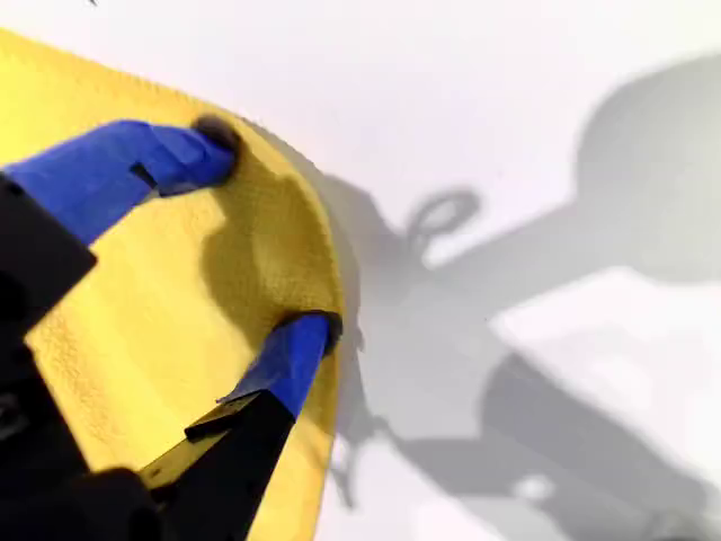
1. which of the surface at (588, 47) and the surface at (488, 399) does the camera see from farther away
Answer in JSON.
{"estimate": "surface at (488, 399)"}
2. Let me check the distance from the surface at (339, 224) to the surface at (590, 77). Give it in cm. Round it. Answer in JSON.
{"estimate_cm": 7}
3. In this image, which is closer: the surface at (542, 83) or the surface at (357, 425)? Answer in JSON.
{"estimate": "surface at (542, 83)"}
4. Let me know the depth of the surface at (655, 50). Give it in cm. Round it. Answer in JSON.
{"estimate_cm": 10}
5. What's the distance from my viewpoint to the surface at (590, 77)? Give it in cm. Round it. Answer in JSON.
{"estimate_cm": 11}
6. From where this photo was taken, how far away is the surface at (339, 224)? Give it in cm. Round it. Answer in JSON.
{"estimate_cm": 14}
